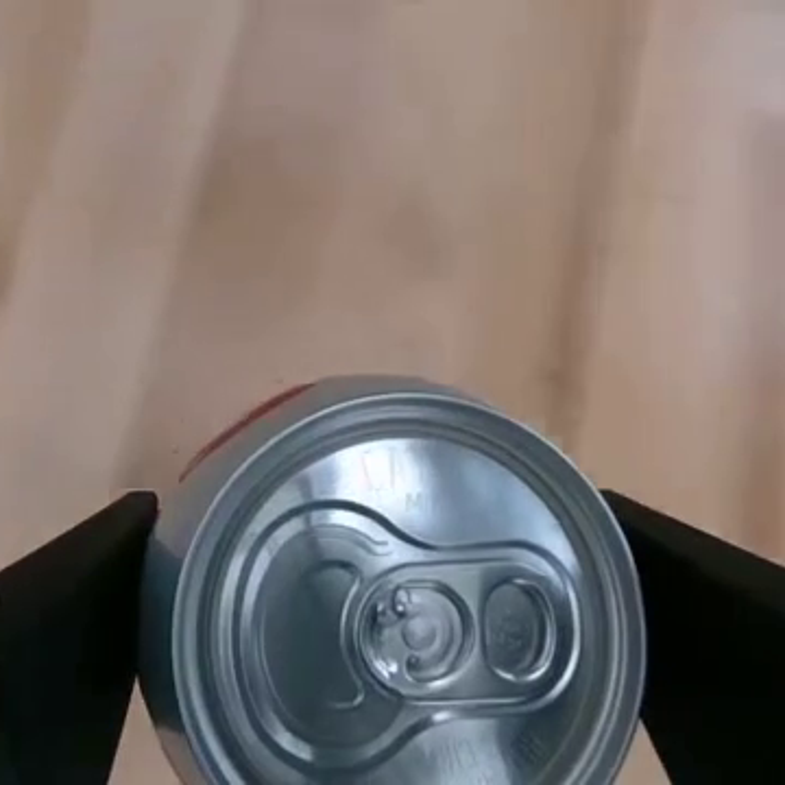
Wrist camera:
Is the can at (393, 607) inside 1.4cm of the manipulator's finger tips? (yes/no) no
